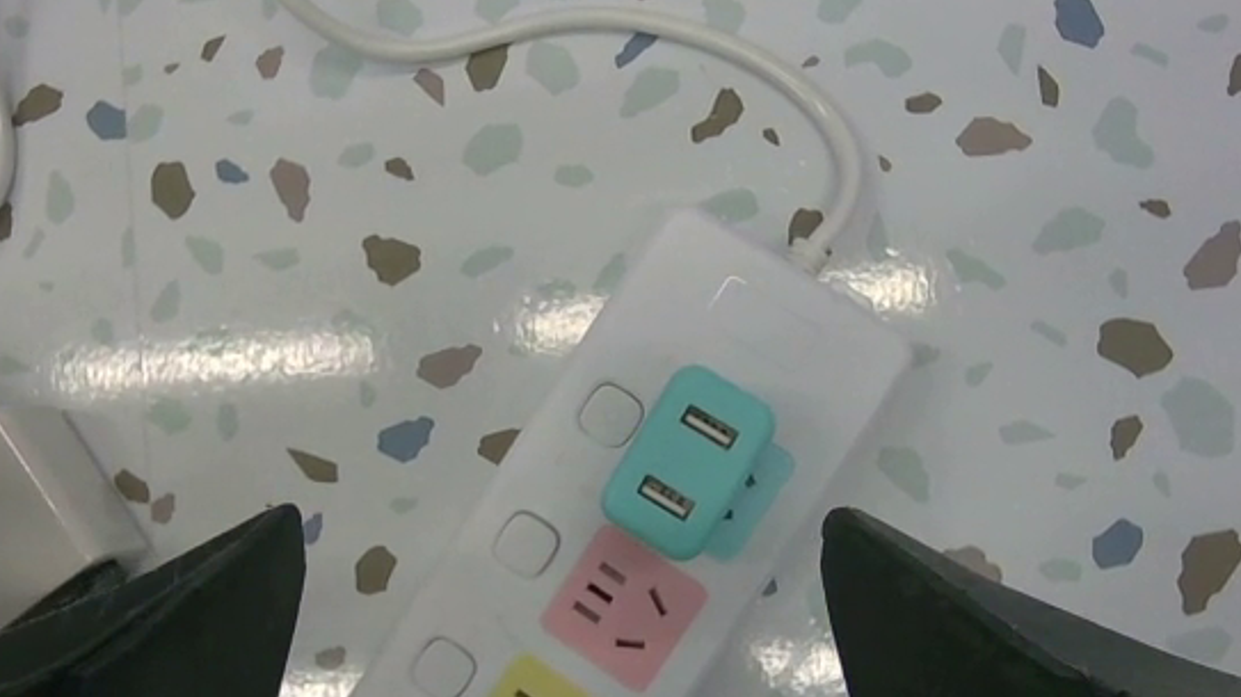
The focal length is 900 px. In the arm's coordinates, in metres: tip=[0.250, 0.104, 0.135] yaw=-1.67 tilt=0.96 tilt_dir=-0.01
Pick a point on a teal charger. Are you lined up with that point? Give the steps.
Teal charger: pixel (691, 460)
Where the gripper would land if lowered straight down: (607, 518)
Offset right in the image ≈ 0.022 m
Offset up in the image ≈ 0.013 m
Image right, in the arm's axes = (cos(yaw), sin(yaw)) = (cos(-1.67), sin(-1.67)) = (-0.099, -0.995)
Image up, in the arm's axes = (-sin(yaw), cos(yaw)) = (0.995, -0.099)
Move = offset right · image right + offset up · image up = 0.022 · (-0.099, -0.995) + 0.013 · (0.995, -0.099) = (0.011, -0.023) m
Goal = tip + move = (0.250, 0.104) + (0.011, -0.023) = (0.261, 0.081) m
Distance to move = √(0.011² + (-0.023)²) = 0.025 m
Lined up (within 0.02 m)? 0.025 ≥ 0.02, so no
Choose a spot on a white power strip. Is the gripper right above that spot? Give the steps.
White power strip: pixel (558, 638)
Where the gripper would land if lowered straight down: (607, 518)
Offset right in the image ≈ -0.013 m
Offset up in the image ≈ -0.033 m
Image right, in the arm's axes = (cos(yaw), sin(yaw)) = (cos(-1.67), sin(-1.67)) = (-0.099, -0.995)
Image up, in the arm's axes = (-sin(yaw), cos(yaw)) = (0.995, -0.099)
Move = offset right · image right + offset up · image up = -0.013 · (-0.099, -0.995) + (-0.033) · (0.995, -0.099) = (-0.032, 0.016) m
Goal = tip + move = (0.250, 0.104) + (-0.032, 0.016) = (0.218, 0.120) m
Distance to move = √((-0.032)² + 0.016²) = 0.036 m
Lined up (within 0.02 m)? 0.036 ≥ 0.02, so no
